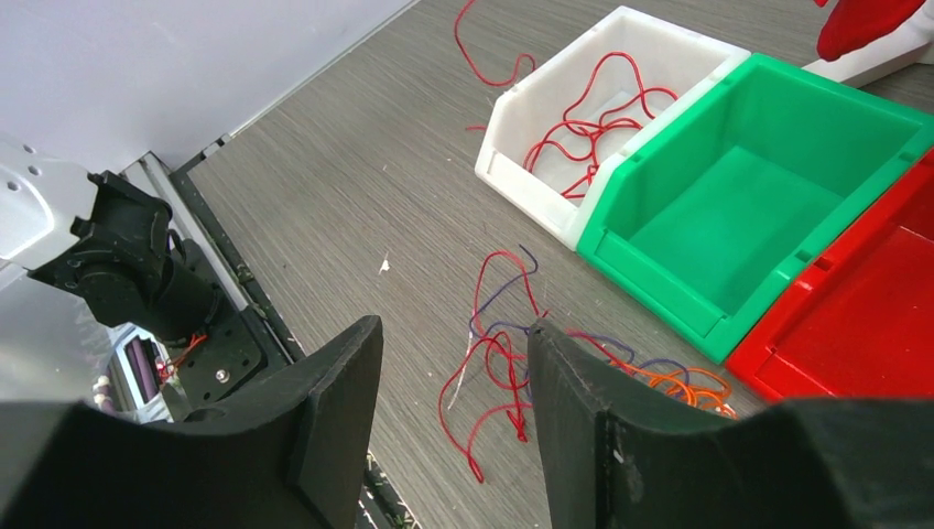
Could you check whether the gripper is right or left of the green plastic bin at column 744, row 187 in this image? left
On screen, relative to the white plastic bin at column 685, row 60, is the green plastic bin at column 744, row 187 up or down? down
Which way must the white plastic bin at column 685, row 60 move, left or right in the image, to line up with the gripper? left
